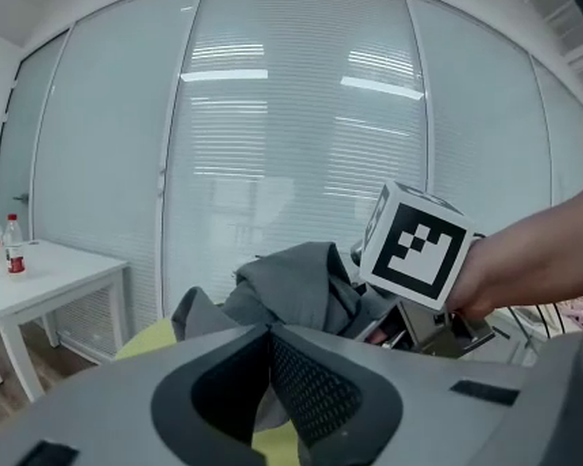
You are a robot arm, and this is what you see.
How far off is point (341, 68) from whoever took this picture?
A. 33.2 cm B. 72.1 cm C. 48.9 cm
B. 72.1 cm
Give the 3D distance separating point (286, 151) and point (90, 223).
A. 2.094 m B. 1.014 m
B. 1.014 m
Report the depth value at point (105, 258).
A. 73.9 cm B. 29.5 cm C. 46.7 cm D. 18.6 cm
A. 73.9 cm
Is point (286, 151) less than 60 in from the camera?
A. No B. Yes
B. Yes
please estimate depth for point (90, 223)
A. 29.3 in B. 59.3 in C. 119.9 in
A. 29.3 in
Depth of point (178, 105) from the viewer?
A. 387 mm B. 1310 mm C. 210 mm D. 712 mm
D. 712 mm
